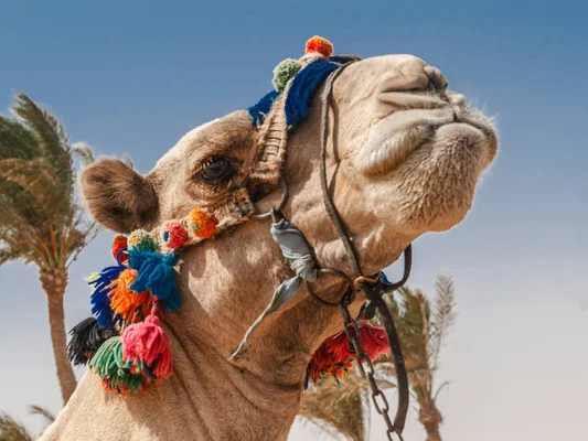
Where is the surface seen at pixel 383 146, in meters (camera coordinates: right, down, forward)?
(0.31, -0.25, 2.55)

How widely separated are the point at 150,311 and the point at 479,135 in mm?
1593

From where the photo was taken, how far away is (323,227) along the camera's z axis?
2.86 m

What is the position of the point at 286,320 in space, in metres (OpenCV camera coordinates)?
(-0.03, 0.41, 3.08)

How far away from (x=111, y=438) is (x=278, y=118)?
1.49m

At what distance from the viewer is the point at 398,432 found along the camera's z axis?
280 centimetres

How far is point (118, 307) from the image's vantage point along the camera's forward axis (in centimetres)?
331

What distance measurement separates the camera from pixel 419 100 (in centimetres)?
262

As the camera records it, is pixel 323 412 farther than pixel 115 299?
Yes

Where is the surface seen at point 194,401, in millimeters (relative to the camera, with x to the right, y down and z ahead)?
(-422, 770, 3174)

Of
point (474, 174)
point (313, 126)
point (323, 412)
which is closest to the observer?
point (474, 174)

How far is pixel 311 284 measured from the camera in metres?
2.91

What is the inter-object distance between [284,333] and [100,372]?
2.59ft

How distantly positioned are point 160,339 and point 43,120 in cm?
1318

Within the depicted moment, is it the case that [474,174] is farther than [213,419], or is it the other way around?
[213,419]

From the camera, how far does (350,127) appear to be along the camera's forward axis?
2799mm

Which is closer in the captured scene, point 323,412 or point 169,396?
point 169,396

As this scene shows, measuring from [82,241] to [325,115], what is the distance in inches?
570

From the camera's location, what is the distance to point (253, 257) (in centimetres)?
301

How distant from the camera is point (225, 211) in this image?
10.2 feet

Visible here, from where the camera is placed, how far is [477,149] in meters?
2.52

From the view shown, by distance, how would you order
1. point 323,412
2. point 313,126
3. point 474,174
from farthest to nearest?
point 323,412 → point 313,126 → point 474,174

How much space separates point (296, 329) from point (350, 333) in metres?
0.27
